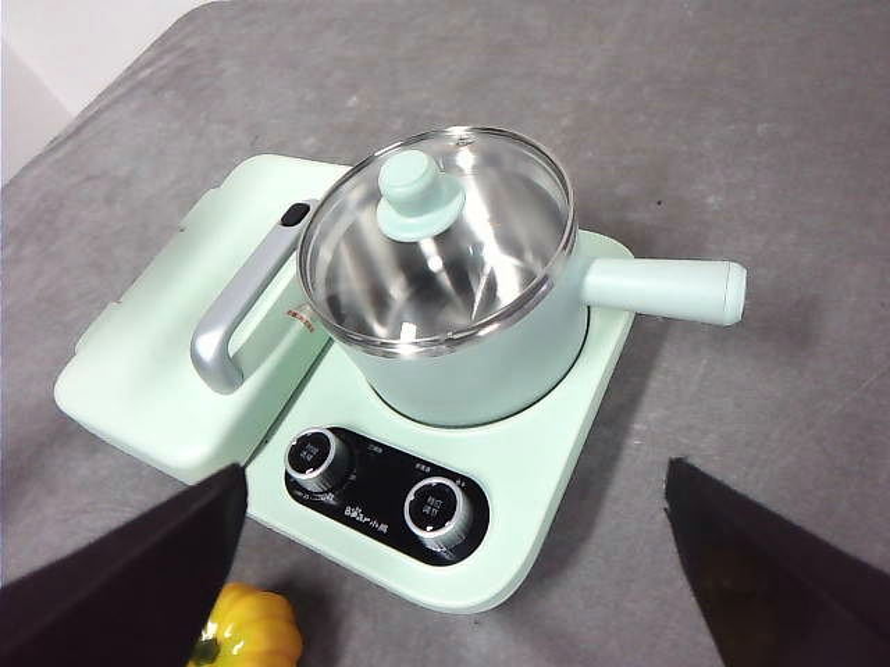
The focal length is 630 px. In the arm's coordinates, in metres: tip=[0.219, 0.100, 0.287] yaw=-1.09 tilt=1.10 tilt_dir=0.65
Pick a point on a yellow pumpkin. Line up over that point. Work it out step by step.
Yellow pumpkin: at (252, 631)
Where the gripper would land: below the picture
Error right in the picture ~ -0.181 m
Error up in the picture ~ 0.038 m
Picture right, in the arm's axes = (cos(yaw), sin(yaw)) = (cos(-1.09), sin(-1.09)) = (0.462, -0.887)
Picture up, in the arm's axes = (-sin(yaw), cos(yaw)) = (0.887, 0.462)
Move = error right * picture right + error up * picture up = -0.181 * (0.462, -0.887) + 0.038 * (0.887, 0.462) = (-0.050, 0.178) m
Goal = tip + move = (0.219, 0.100) + (-0.050, 0.178) = (0.169, 0.278) m
Length of the move = sqrt((-0.050)**2 + 0.178**2) = 0.185 m
Lined up before the move (within 0.02 m)? 0.185 >= 0.02, so no
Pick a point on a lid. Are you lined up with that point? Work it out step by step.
Lid: at (440, 239)
Where the gripper would land: below the picture
Error right in the picture ~ -0.041 m
Error up in the picture ~ 0.189 m
Picture right, in the arm's axes = (cos(yaw), sin(yaw)) = (cos(-1.09), sin(-1.09)) = (0.462, -0.887)
Picture up, in the arm's axes = (-sin(yaw), cos(yaw)) = (0.887, 0.462)
Move = error right * picture right + error up * picture up = -0.041 * (0.462, -0.887) + 0.189 * (0.887, 0.462) = (0.149, 0.124) m
Goal = tip + move = (0.219, 0.100) + (0.149, 0.124) = (0.368, 0.224) m
Length of the move = sqrt(0.149**2 + 0.124**2) = 0.194 m
Lined up (within 0.02 m)? 0.194 >= 0.02, so no
